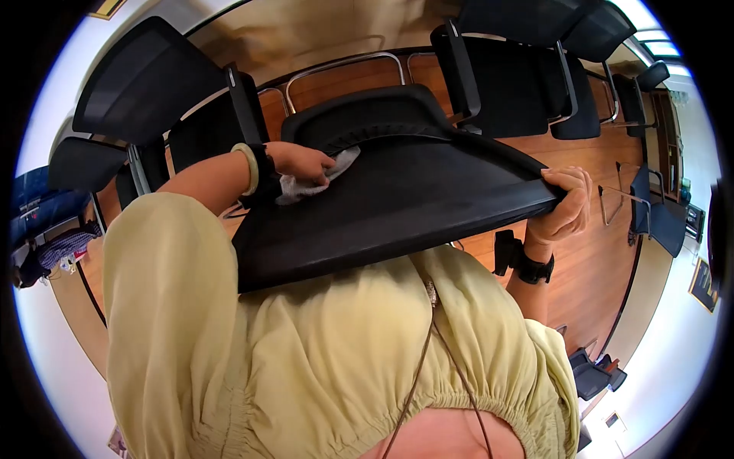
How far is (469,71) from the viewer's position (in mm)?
515

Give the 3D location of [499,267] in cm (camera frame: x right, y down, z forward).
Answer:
(19.8, 4.5, 31.2)

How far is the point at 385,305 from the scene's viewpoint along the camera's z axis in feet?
0.525

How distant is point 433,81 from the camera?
3.376ft

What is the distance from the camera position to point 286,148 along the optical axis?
306 millimetres

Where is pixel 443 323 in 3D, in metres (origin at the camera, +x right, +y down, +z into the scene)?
(0.064, 0.074, 0.184)

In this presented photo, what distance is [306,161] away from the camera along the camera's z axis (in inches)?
13.11

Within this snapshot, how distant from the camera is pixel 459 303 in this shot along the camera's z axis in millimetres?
189

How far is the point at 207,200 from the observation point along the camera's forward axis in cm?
22.2

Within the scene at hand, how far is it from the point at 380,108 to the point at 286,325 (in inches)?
22.83

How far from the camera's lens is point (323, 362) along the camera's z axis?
0.131 metres

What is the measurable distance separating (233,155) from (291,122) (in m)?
0.417

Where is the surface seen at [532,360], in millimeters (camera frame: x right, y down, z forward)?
(148, 110, 151)

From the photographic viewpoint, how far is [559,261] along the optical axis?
156.5cm
